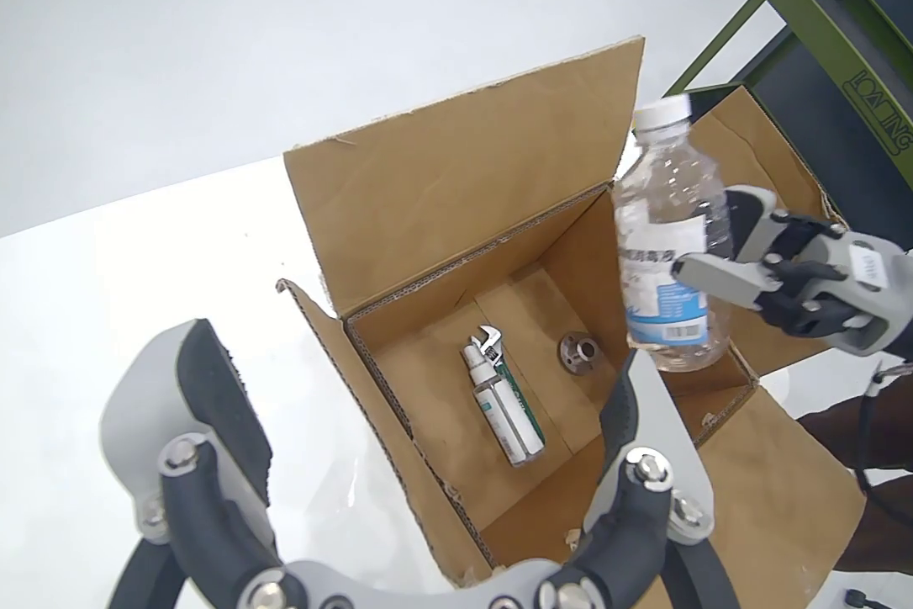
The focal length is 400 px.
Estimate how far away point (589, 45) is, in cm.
171.4
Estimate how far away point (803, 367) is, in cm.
138.9
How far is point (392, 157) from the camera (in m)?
0.239
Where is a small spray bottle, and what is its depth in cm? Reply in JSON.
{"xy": [502, 410], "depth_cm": 42.7}
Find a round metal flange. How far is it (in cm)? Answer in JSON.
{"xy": [577, 353], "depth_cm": 48.9}
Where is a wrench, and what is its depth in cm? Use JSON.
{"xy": [492, 342], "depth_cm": 47.3}
